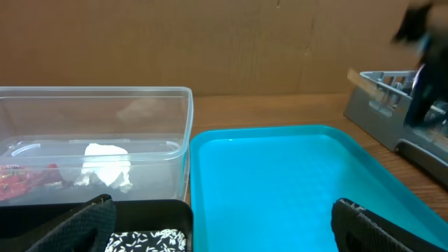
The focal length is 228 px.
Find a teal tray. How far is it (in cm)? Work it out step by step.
Position in the image: (294, 183)
Edge pixels: (191, 188), (408, 188)
Span in pixels = 408 − 191 = 217 px
True span ≈ 31.4 cm
Depth = focal length × true span / span in pixels = 228 × 31.4 / 217 = 33.0 cm
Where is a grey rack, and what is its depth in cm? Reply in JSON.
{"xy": [392, 119], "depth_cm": 42.5}
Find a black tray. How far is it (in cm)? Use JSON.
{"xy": [174, 210], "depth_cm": 24.6}
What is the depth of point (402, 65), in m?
0.65
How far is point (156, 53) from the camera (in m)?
0.54
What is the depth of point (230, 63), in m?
0.57
